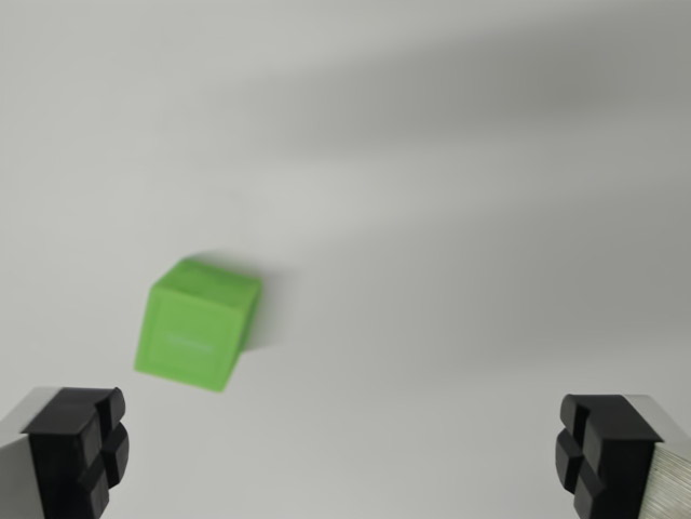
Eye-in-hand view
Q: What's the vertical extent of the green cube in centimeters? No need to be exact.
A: 5 cm
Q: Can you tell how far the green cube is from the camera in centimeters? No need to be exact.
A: 31 cm
